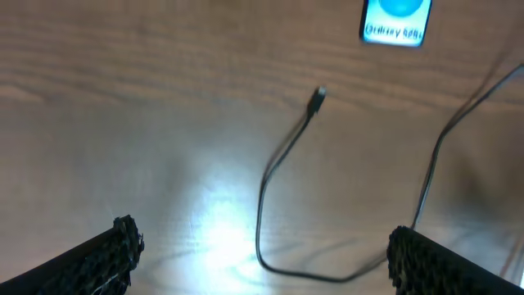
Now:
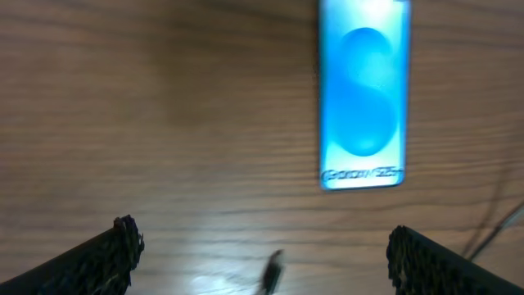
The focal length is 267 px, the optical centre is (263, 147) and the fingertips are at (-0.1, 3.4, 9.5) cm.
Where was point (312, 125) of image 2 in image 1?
out of view
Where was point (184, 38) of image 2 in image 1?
out of view
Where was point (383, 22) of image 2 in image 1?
out of view
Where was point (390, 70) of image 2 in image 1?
out of view
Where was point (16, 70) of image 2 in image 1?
out of view
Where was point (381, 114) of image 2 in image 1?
out of view
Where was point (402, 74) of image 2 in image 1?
out of view
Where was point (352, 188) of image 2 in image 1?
[383, 44]
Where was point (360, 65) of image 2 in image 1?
out of view
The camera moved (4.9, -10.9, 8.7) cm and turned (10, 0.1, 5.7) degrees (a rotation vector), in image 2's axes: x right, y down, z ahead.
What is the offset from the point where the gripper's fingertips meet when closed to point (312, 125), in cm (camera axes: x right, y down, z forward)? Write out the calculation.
Same point in image 1: out of view, so can't triangulate
Estimated depth: about 21.7 cm
Right of the camera = (x - centre x) * depth / focal length = (312 - 263) * 21.7 / 267 = 4.0 cm
Down from the camera = (y - centre y) * depth / focal length = (125 - 147) * 21.7 / 267 = -1.8 cm
Offset = (right, down, depth) - fingertips = (4.0, -1.8, 21.7) - (-0.1, 3.4, 9.5) = (4.1, -5.2, 12.2) cm
Between the fingers? no
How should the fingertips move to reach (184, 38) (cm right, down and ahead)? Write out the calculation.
Same point in image 1: out of view, so can't triangulate
Estimated depth: about 19.3 cm
Right of the camera = (x - centre x) * depth / focal length = (184 - 263) * 19.3 / 267 = -5.7 cm
Down from the camera = (y - centre y) * depth / focal length = (38 - 147) * 19.3 / 267 = -7.9 cm
Offset = (right, down, depth) - fingertips = (-5.7, -7.9, 19.3) - (-0.1, 3.4, 9.5) = (-5.6, -11.3, 9.8) cm
Between the fingers? no
